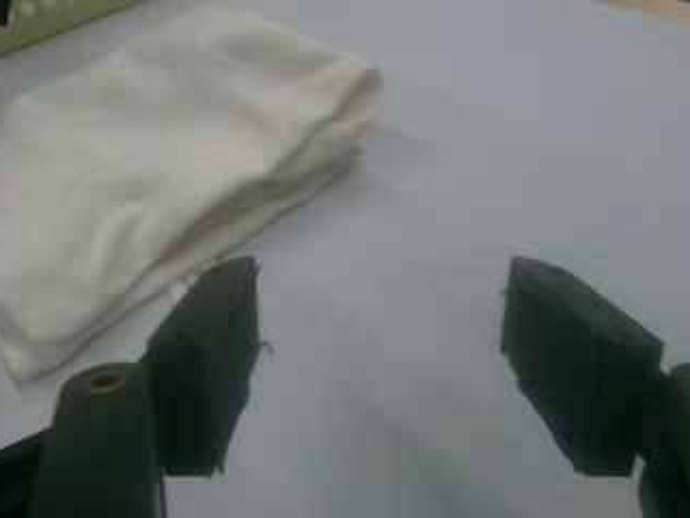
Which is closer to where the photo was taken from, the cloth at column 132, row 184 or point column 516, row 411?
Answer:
Point column 516, row 411
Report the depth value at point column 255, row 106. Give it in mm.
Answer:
191 millimeters
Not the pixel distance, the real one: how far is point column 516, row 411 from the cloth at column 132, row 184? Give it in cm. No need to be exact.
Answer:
16 centimeters
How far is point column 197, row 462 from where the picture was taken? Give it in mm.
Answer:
71 millimeters
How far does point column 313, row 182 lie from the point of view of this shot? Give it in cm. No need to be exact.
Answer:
22 centimeters
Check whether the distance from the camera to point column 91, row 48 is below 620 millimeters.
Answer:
Yes
